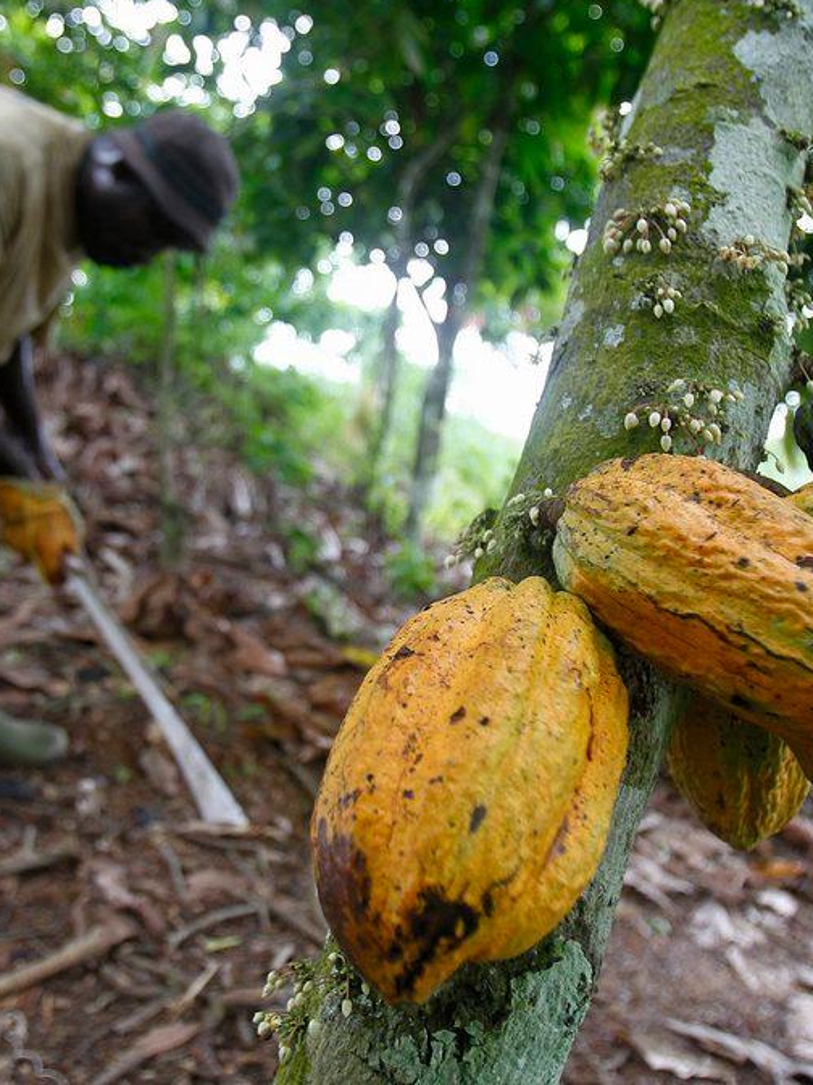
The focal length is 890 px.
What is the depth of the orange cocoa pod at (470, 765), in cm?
50.2
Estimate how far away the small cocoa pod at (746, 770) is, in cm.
71.1
